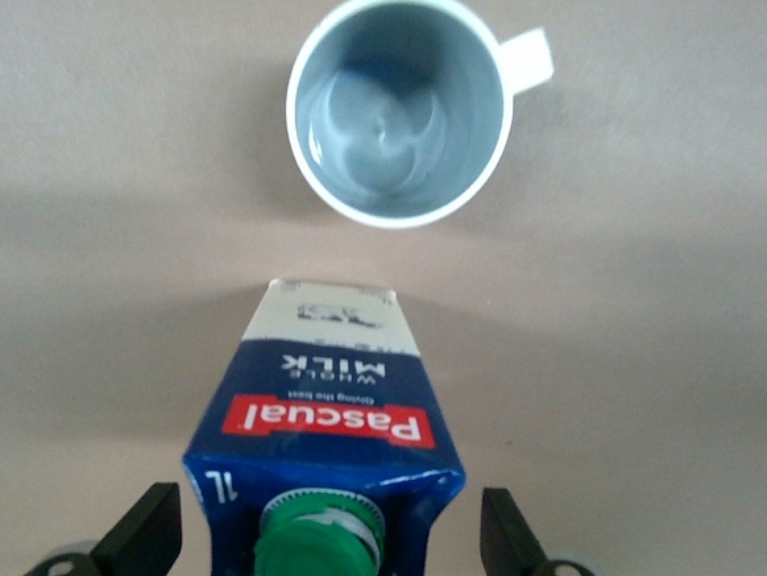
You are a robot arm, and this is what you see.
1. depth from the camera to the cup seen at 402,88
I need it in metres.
Around 0.266 metres.
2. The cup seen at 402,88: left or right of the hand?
Right, no doubt.
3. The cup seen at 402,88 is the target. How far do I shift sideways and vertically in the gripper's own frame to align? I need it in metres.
It's 0.030 metres to the right and 0.175 metres up in the gripper's frame.
